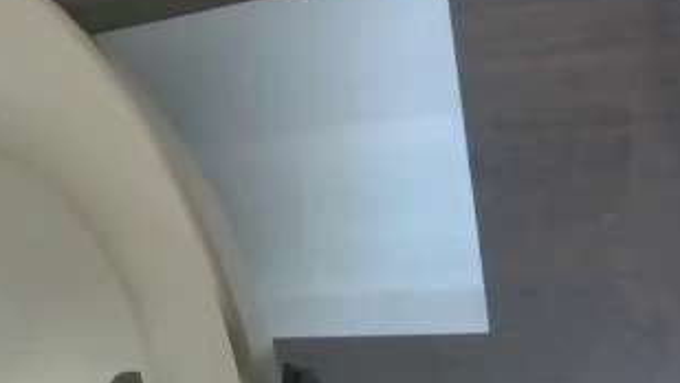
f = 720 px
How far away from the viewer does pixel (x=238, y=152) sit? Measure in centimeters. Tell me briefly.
Close to 15 cm.

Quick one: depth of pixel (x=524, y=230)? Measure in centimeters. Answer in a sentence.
I'd say 14 cm.

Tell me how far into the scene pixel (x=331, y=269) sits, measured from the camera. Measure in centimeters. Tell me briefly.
Looks like 15 cm.

